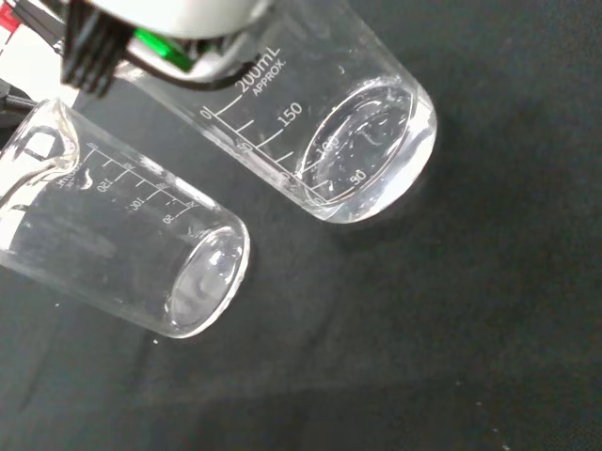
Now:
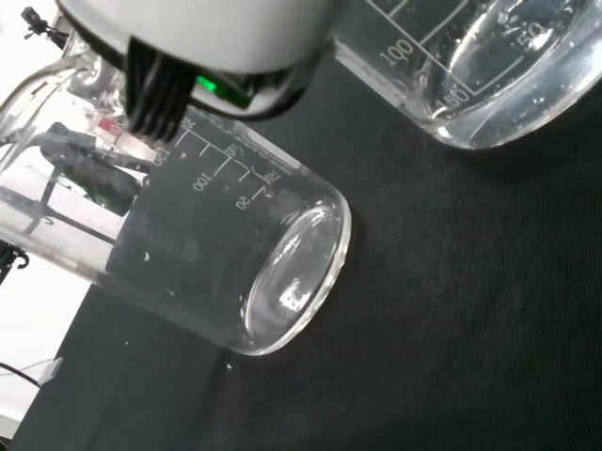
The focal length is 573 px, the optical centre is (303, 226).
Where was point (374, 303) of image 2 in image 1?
[261, 313]
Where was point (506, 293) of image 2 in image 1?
[334, 322]
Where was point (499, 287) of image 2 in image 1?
[331, 317]
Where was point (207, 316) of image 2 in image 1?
[141, 308]
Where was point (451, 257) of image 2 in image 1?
[309, 291]
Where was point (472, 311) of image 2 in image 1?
[316, 330]
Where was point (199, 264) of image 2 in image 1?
[137, 273]
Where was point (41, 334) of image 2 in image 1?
out of view
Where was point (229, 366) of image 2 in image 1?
[155, 342]
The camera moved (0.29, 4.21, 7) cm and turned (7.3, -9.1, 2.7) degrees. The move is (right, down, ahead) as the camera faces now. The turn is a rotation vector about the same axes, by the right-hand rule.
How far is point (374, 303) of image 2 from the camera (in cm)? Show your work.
Match in image 1: (261, 313)
Lens distortion: small
Without the rotation = (261, 313) rotated by (-7.3, 9.1, -2.7) degrees = (358, 390)
Shift in y = 390 - 303 = 87 px
Pixels from centre = 390 - 226 = 164 px
Depth = (focal length * move down - pixels from centre * move ahead) / shift = (573 * 4.21 - 164 * 7) / 87 = (2412.33 - 1148) / 87 = 1264.33 / 87 = 14.5 cm
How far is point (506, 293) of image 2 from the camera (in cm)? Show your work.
Match in image 1: (334, 322)
Lens distortion: small
Without the rotation = (334, 322) rotated by (-7.3, 9.1, -2.7) degrees = (436, 398)
Shift in y = 398 - 293 = 105 px
Pixels from centre = 398 - 226 = 172 px
Depth = (focal length * move down - pixels from centre * move ahead) / shift = (573 * 4.21 - 172 * 7) / 105 = (2412.33 - 1204) / 105 = 1208.33 / 105 = 11.5 cm
